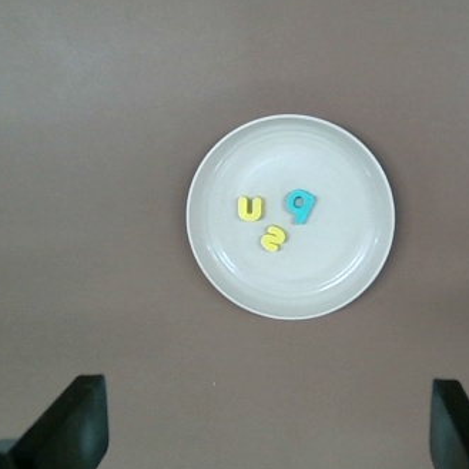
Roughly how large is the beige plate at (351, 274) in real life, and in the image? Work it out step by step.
True size ≈ 20.0 cm
Opposite edges: (186, 217), (395, 217)
Size in the image = 395 - 186 = 209 px
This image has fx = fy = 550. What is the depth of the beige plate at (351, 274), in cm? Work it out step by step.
Depth = focal length * true size / size in the image = 550 * 20.0 / 209 = 52.6 cm
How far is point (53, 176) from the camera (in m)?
0.56
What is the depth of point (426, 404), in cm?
56.5
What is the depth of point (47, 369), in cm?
58.4
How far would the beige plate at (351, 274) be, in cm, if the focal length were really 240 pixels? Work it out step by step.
Depth = focal length * true size / size in the image = 240 * 20.0 / 209 = 23.0 cm
